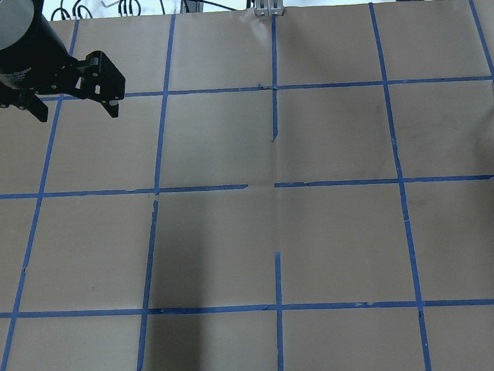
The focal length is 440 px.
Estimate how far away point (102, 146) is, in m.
0.94
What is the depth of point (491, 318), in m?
0.76
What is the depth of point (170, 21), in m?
1.08
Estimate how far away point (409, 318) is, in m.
0.77
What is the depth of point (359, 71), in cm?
98.6
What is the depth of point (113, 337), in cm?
77.7
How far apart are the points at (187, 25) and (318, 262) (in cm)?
66.5
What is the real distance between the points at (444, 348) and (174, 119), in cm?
68.8
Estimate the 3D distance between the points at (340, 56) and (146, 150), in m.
0.48
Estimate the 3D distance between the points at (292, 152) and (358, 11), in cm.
41.5
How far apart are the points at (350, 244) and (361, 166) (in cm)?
16.8
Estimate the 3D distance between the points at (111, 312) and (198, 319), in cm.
16.1
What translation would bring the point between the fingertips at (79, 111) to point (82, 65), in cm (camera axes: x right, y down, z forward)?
4.5, -3.2, -9.7
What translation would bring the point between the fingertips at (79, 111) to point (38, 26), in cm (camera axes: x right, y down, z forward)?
2.9, -5.0, -15.8
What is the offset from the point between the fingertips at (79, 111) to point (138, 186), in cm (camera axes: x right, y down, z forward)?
-2.3, 9.0, 33.8
